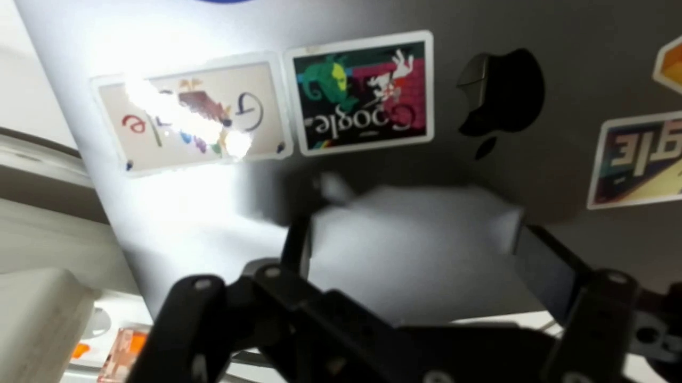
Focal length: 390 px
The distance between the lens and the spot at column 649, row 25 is 5.0 inches.
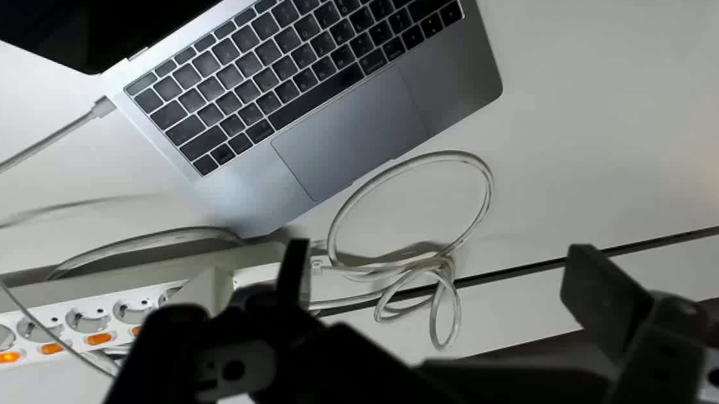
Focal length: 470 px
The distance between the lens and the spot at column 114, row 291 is 17.7 inches.
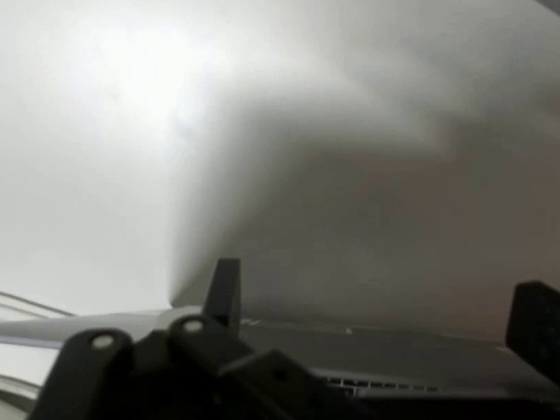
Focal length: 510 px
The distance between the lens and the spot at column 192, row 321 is 4.6 inches.
